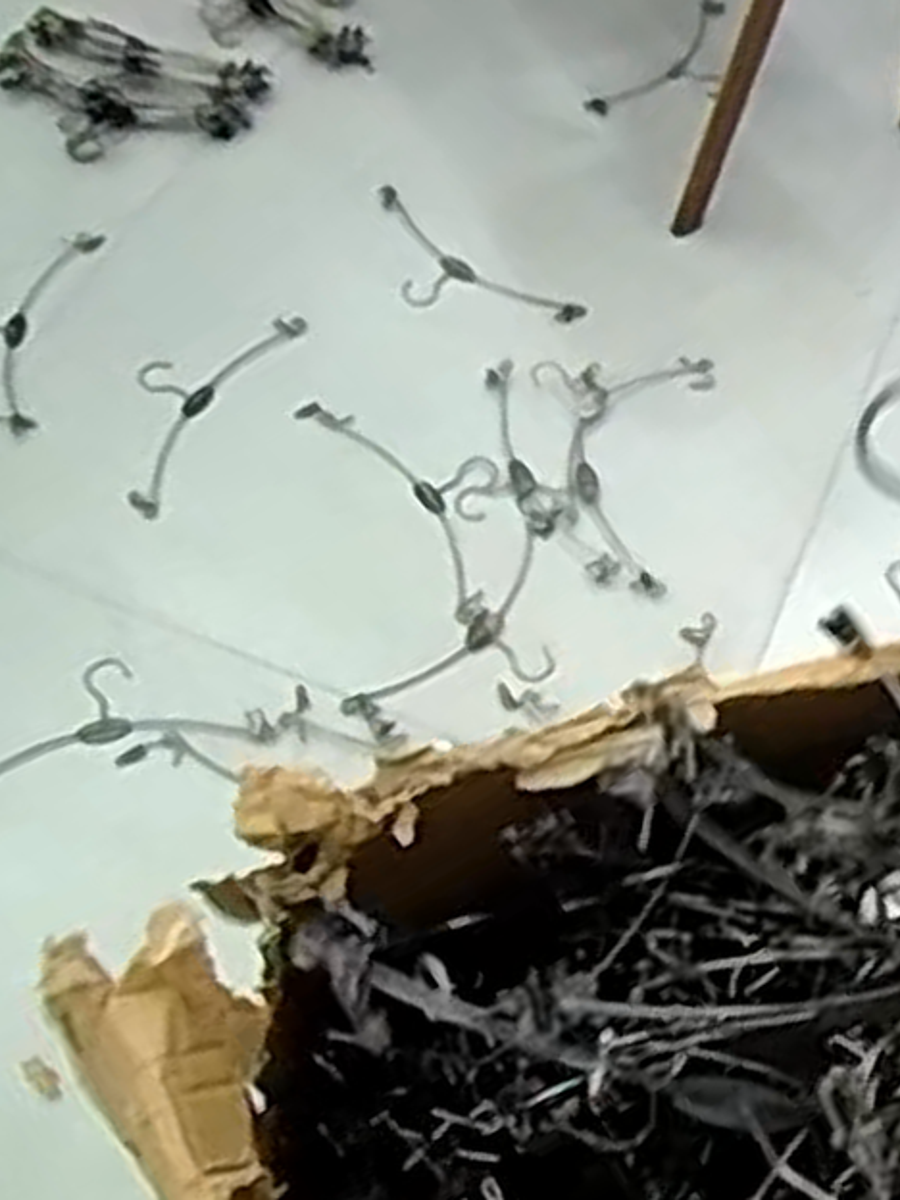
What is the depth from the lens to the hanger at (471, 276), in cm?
160.0
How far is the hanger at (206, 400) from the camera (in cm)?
148.7
